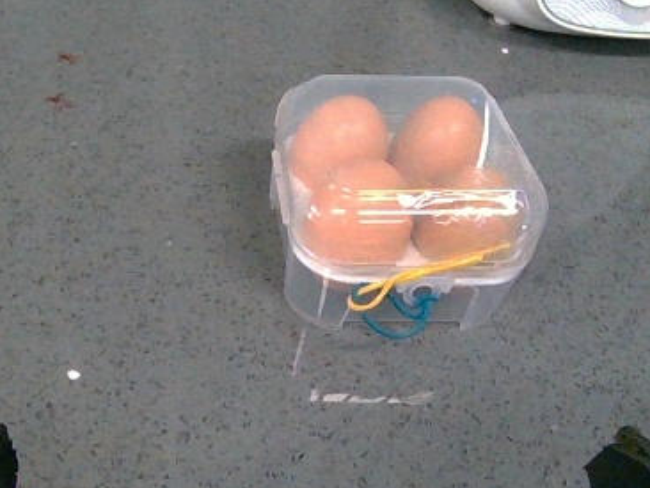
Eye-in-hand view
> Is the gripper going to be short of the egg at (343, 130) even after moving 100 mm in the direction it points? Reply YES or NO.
YES.
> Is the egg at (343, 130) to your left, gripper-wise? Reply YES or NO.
NO.
